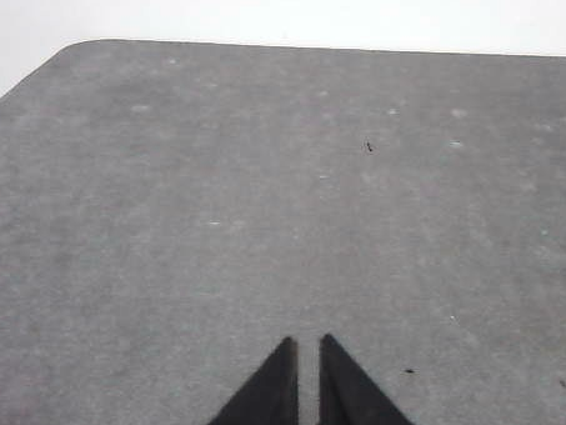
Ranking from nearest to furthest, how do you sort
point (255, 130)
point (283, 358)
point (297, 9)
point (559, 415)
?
point (283, 358), point (559, 415), point (255, 130), point (297, 9)

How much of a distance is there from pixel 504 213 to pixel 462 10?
0.388m

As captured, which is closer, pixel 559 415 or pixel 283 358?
pixel 283 358

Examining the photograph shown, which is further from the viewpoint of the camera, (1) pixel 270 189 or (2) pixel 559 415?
(1) pixel 270 189

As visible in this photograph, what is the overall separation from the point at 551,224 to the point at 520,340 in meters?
0.125

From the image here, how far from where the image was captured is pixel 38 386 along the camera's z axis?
26.3 cm

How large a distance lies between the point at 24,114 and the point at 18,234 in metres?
0.201

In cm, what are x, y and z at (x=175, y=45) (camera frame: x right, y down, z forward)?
(-13.1, -20.5, 70.7)

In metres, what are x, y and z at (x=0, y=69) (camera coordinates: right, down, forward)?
(-0.352, -0.179, 0.732)

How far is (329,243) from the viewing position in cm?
35.9

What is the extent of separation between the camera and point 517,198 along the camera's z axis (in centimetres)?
41.0

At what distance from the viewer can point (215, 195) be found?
407 millimetres

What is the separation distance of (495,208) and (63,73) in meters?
0.465

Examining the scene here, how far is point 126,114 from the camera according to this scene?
52.7 centimetres

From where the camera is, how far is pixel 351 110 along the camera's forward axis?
546mm

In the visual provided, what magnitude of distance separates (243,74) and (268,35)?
0.113 metres

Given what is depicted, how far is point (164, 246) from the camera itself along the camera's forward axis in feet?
1.163

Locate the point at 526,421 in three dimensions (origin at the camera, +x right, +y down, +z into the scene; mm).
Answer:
(108, 93, 247)

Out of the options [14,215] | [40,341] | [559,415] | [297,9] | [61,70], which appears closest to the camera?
[559,415]

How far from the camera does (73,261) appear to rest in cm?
34.2

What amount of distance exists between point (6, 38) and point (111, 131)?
0.322 meters

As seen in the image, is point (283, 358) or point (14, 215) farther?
point (14, 215)

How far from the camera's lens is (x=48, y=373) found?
27.0 cm
